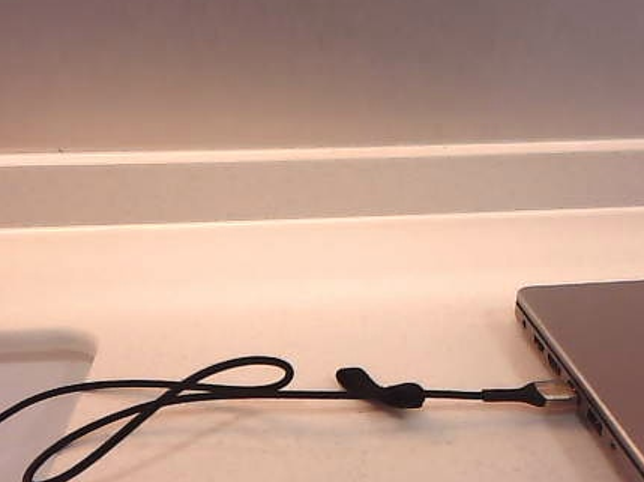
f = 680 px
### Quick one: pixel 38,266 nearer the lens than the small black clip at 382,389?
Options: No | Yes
No

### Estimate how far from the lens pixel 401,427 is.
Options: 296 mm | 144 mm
296 mm

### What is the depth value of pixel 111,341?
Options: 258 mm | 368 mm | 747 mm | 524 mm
368 mm

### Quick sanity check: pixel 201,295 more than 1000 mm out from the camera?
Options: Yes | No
No

